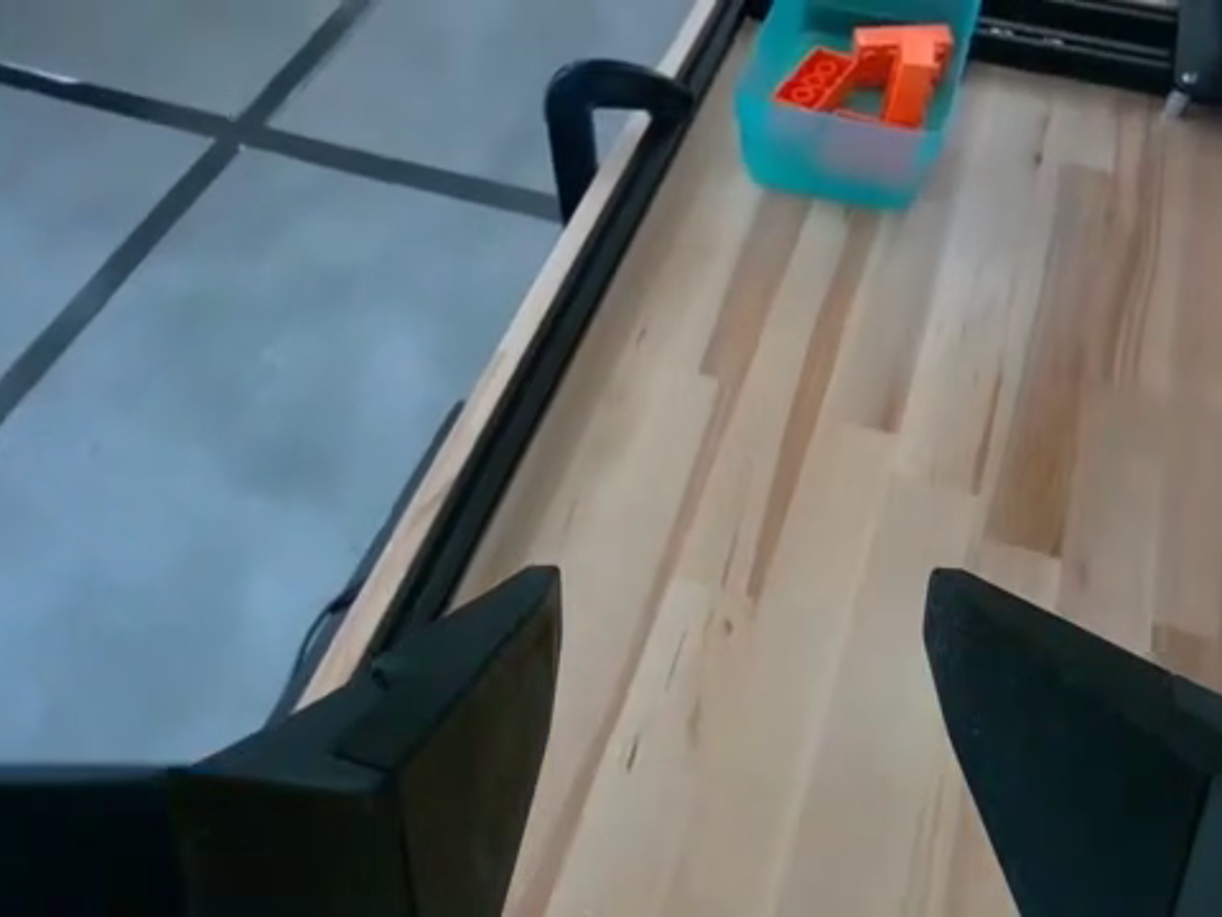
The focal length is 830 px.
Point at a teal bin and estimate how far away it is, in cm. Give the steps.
Pixel: (821, 154)
Edges: (748, 71), (953, 109)
Apparent size = √((953 − 748)² + (109 − 71)²) = 208 px
True size ≈ 13.2 cm
Depth = focal length × true size / apparent size = 830 × 13.2 / 208 = 52.7 cm
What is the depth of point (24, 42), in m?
2.186
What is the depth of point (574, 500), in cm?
42.6
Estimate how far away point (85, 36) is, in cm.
218.8
